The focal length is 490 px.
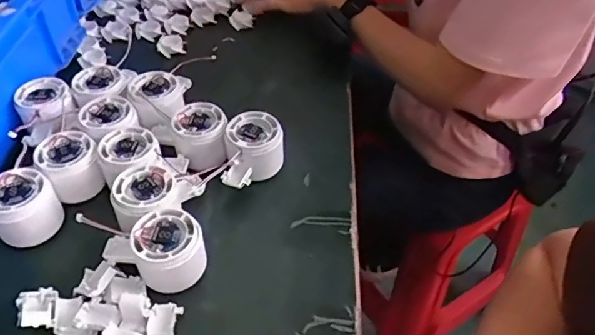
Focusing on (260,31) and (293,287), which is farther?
(260,31)

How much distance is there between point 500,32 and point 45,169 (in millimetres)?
542

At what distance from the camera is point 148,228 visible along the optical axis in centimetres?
41.7

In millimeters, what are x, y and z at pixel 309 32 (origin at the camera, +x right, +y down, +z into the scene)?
(16, -188, 690)

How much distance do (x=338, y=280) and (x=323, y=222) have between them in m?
0.066

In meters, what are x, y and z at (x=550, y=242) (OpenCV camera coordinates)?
(0.207, 0.061, 0.403)

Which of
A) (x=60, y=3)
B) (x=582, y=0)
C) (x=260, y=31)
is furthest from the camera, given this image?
(x=260, y=31)

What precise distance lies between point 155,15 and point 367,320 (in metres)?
0.767

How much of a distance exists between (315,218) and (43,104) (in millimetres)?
318

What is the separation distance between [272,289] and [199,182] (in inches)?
5.18

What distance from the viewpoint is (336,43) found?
673 mm

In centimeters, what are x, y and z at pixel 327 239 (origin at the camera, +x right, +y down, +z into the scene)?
(2.9, 6.8, 46.7)

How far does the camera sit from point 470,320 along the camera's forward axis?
3.472 ft

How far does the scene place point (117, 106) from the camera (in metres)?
0.529

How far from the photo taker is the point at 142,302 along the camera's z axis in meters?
0.397

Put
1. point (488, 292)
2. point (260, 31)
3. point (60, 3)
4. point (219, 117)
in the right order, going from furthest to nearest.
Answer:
point (488, 292), point (260, 31), point (60, 3), point (219, 117)

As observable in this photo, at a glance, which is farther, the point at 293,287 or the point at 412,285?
the point at 412,285

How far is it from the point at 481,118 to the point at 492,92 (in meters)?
0.071

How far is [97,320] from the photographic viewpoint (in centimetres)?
39.3

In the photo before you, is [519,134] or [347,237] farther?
[519,134]

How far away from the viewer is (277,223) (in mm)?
484

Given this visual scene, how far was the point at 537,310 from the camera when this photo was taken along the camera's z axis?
380 mm

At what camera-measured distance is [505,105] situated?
669 mm
